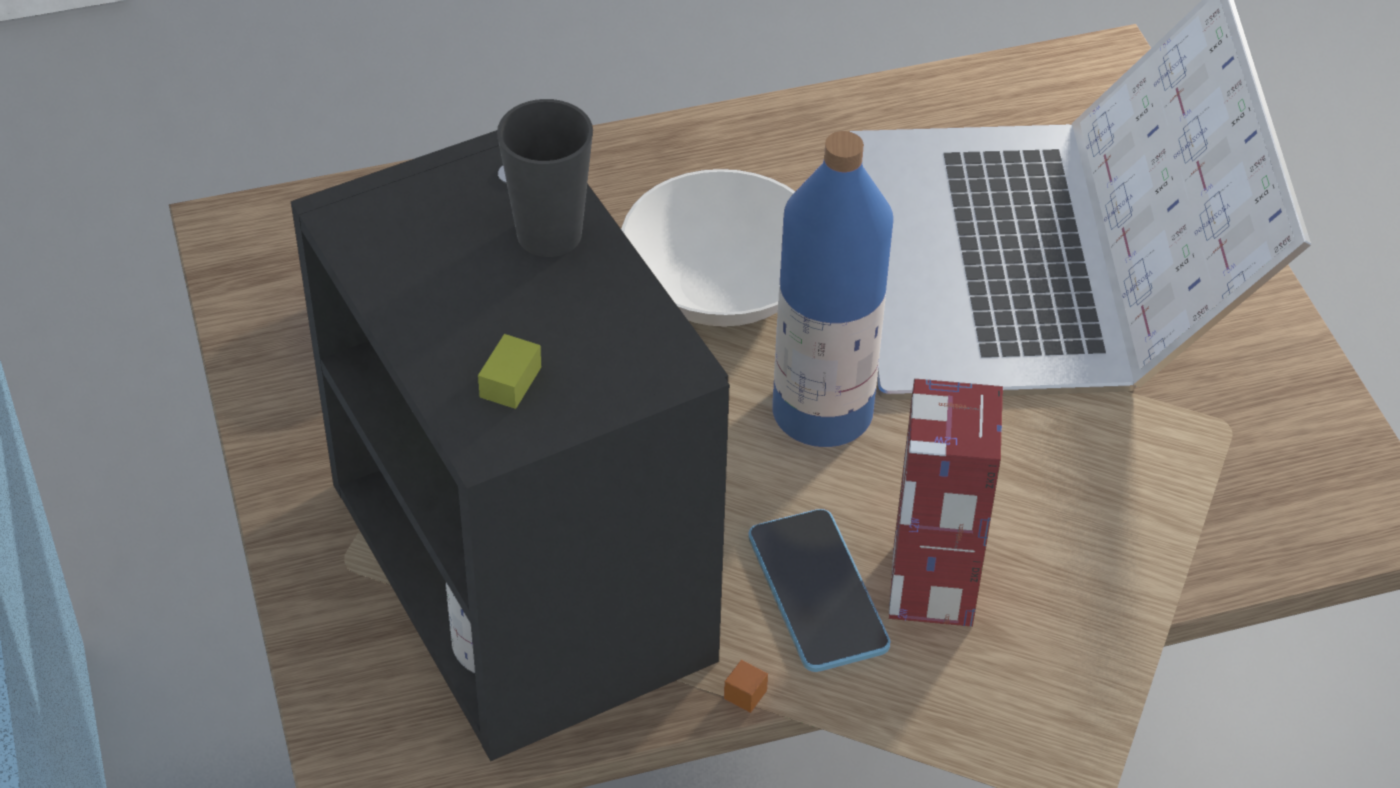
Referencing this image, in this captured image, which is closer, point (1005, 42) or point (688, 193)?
point (688, 193)

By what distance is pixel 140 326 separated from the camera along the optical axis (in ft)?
10.05

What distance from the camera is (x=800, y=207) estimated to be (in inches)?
76.25

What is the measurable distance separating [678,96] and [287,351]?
51.03 inches

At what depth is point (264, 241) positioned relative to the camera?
2.26 meters

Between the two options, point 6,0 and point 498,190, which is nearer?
point 498,190

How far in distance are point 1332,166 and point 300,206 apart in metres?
1.88

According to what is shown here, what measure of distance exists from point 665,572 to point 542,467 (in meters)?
0.20

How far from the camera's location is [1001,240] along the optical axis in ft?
7.40

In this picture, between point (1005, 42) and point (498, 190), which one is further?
point (1005, 42)

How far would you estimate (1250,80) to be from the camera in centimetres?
215.7

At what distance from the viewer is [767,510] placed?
6.749 ft

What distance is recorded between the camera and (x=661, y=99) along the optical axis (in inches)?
132.28

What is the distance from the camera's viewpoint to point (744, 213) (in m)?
2.26

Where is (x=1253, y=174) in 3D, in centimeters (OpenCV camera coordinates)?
(47.5, -18.8, 210.7)

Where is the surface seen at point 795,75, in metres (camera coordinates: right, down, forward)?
(0.132, -0.441, 3.397)

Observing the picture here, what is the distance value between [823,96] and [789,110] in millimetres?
40
